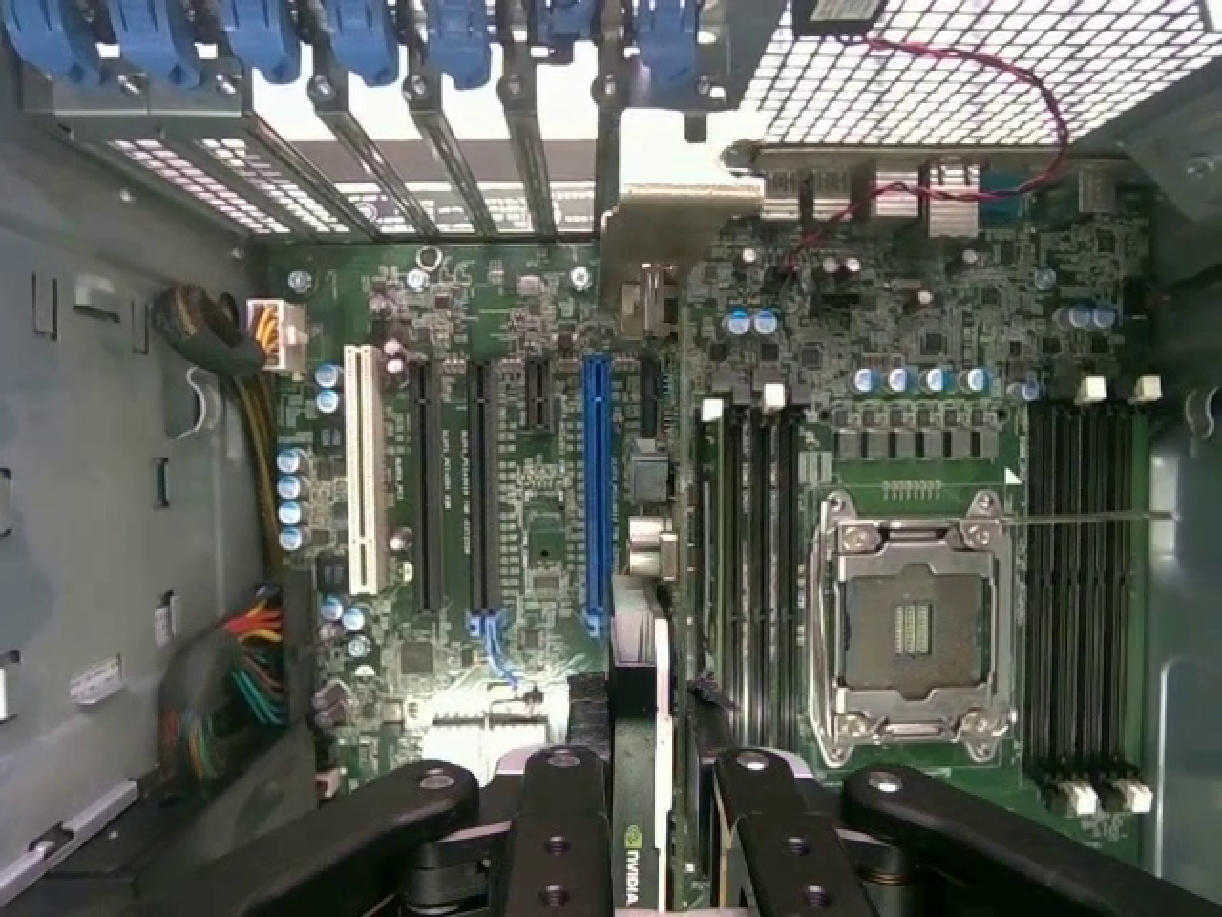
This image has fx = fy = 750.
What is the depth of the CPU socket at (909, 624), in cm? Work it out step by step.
Physical span ≈ 8.3 cm
Endpoints: (908, 519), (912, 742)
Apparent span = √((912 - 908)² + (742 - 519)²) = 223 px
Depth = focal length × physical span / apparent span = 750 × 8.3 / 223 = 27.9 cm
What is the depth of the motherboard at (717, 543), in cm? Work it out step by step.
Physical span ≈ 31.3 cm
Endpoints: (290, 562), (1140, 525)
Apparent span = √((1140 - 290)² + (562 - 525)²) = 851 px
Depth = focal length × physical span / apparent span = 750 × 31.3 / 851 = 27.6 cm
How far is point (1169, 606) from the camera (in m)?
0.271
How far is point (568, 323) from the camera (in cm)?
27.0
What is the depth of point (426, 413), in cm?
26.5
